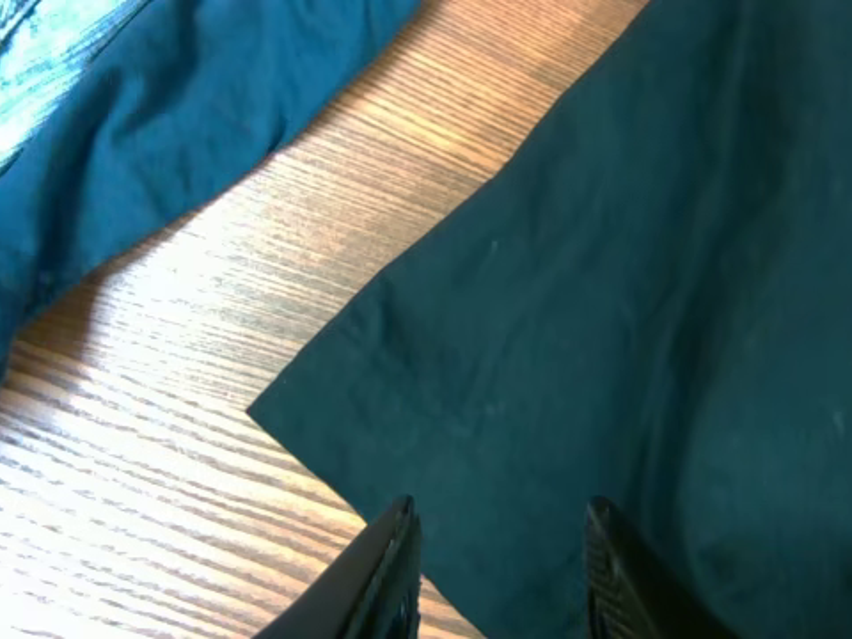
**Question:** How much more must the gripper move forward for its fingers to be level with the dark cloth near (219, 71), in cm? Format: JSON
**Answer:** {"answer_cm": 14.9}

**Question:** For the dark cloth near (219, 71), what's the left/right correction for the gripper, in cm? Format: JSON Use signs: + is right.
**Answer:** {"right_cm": -10.1}

